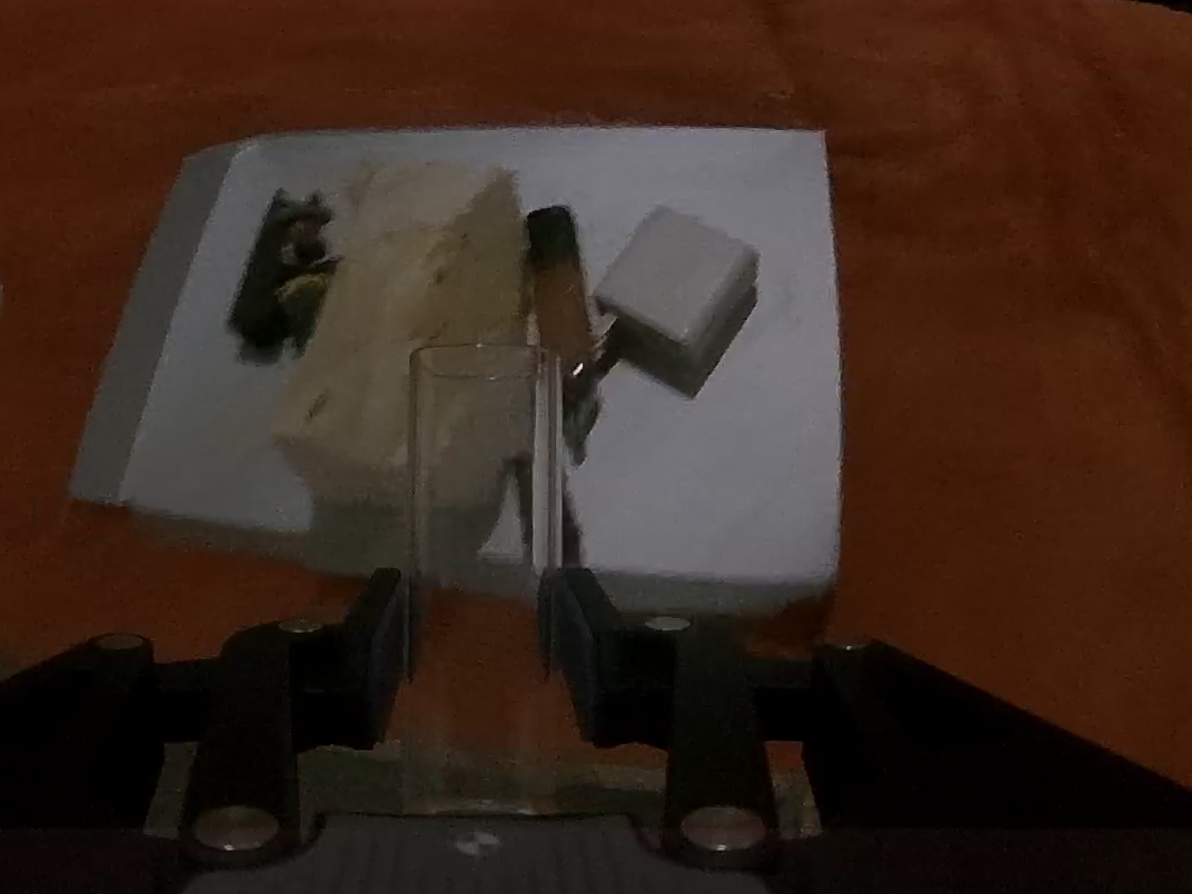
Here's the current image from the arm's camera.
**After rotating the photo 90 degrees counterclockwise, is the cream tissue pack higher or lower than the white charger block at (675, 291)?**
lower

**Does the part of the white board at (775, 469) fall inside the left half of the frame?**
no

**Would you be wrong to say the cream tissue pack is in neither the centre nor the left of the picture?**
yes

